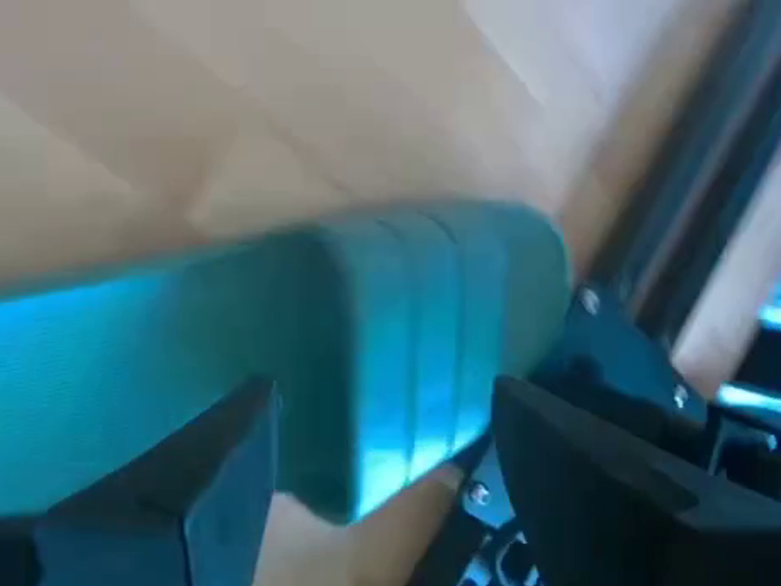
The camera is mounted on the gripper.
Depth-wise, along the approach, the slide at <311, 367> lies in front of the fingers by 8 centimeters.
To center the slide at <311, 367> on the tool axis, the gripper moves 2 centimeters to the left and 3 centimeters down.
